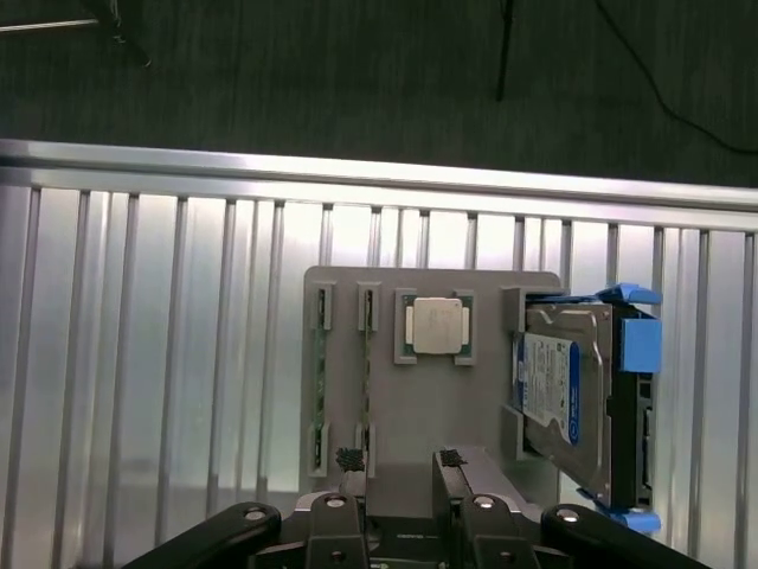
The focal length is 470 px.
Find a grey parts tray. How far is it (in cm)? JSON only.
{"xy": [424, 403], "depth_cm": 37.1}
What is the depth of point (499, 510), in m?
0.099
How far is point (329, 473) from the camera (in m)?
0.359
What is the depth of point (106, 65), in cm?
121.9
